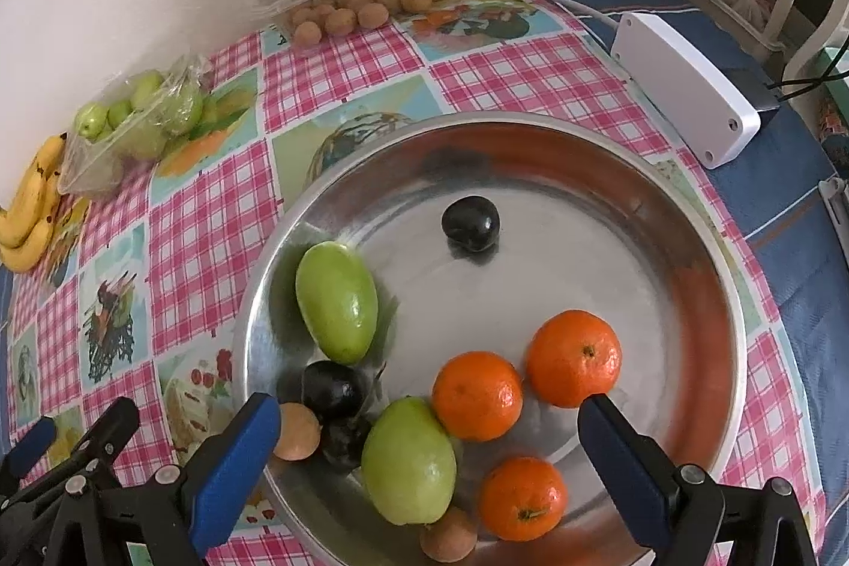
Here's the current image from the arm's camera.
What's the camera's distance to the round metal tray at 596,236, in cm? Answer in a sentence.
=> The camera sees the round metal tray at 596,236 at a depth of 16.9 centimetres.
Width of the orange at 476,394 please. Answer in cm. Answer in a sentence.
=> The width of the orange at 476,394 is 3.5 centimetres.
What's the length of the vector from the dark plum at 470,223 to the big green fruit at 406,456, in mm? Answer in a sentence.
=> In the real scene, the dark plum at 470,223 and the big green fruit at 406,456 are separated by 103 millimetres, point to point.
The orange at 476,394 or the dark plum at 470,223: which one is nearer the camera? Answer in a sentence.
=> Of the orange at 476,394 and the dark plum at 470,223, the lower depth value goes to the orange.
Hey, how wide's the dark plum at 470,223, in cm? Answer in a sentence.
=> To fit around the dark plum at 470,223, the fingers should spread 2.7 centimetres.
